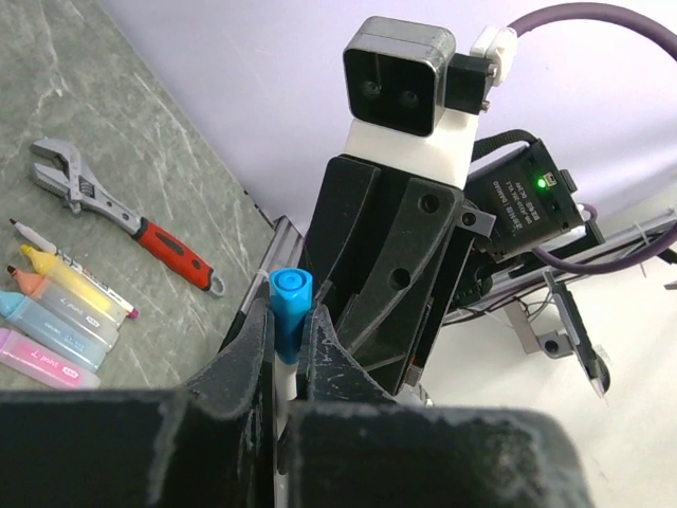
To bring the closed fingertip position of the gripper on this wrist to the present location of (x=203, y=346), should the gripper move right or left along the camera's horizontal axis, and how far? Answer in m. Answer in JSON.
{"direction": "left", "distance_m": 0.136}

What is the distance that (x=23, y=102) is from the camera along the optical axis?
1.398 feet

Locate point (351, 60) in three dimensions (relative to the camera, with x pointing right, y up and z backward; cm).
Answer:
(0.5, 8.0, -18.9)

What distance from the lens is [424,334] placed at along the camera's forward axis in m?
0.22

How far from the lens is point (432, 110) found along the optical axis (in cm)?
19.2

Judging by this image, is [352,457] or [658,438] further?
[658,438]

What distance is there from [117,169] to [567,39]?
615 millimetres

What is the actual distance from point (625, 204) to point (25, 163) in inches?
33.85

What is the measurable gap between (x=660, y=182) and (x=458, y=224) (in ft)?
2.43

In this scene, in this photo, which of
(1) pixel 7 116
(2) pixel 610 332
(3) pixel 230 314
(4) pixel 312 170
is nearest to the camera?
(1) pixel 7 116

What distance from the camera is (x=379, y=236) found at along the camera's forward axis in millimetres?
203

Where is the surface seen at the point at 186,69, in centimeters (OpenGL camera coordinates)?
(-23.6, 28.7, -69.7)

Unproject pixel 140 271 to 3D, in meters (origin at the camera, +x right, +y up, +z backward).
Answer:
(-0.207, -0.018, -0.465)

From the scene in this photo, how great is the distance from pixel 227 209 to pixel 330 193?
495mm

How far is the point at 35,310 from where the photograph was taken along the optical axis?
0.34 metres

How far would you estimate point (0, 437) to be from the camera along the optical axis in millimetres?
31

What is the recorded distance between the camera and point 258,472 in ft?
0.20

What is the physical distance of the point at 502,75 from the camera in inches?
7.71

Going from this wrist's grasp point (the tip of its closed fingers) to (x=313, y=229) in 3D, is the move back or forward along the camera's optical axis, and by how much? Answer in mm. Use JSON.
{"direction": "forward", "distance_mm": 46}

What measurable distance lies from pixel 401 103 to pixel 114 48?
0.56 m

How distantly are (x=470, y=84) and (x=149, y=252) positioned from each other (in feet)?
1.32

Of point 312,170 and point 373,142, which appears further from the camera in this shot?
point 312,170

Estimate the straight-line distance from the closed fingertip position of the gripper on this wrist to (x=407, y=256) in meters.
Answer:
0.06

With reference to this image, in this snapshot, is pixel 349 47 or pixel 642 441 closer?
pixel 349 47

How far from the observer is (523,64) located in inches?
26.17

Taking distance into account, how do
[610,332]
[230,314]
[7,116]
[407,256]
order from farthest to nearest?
[610,332], [230,314], [7,116], [407,256]

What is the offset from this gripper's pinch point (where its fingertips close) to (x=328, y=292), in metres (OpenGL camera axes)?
(0.009, 0.003, -0.035)
